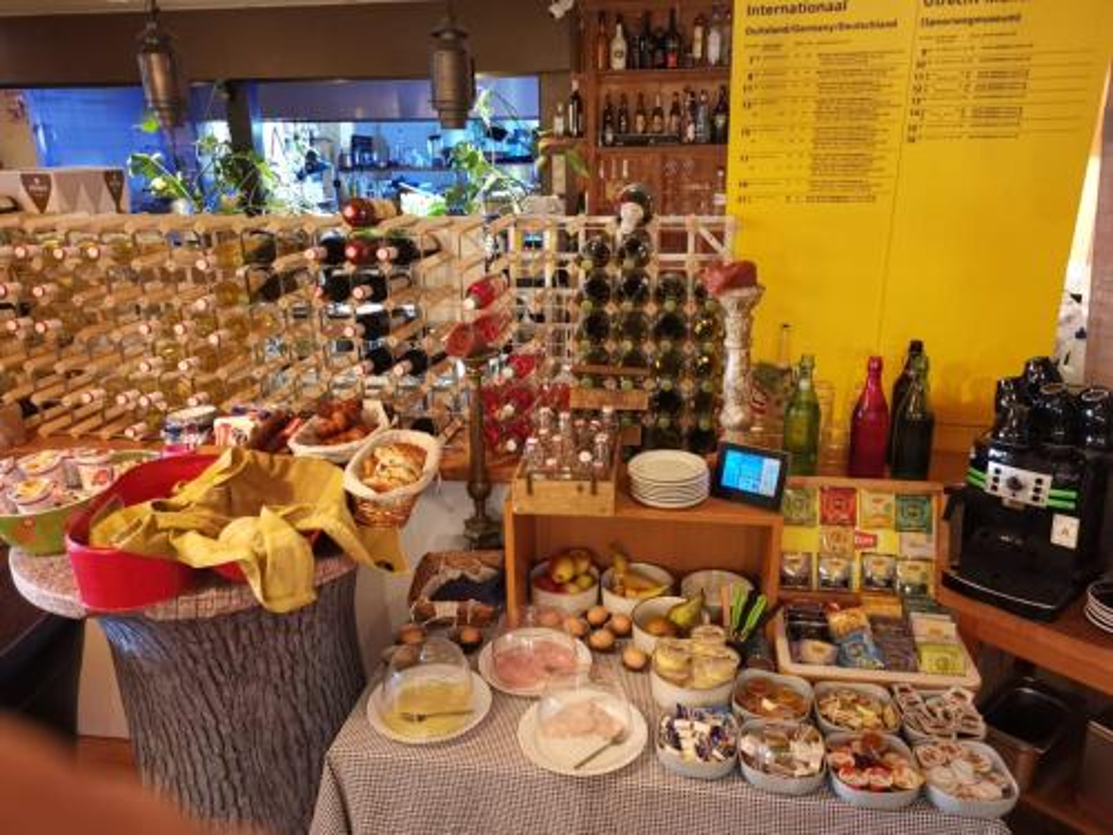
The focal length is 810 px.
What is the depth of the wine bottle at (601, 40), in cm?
482.8
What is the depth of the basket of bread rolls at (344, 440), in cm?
202.5
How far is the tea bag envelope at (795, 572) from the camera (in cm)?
203.5
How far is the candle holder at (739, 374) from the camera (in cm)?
195.8
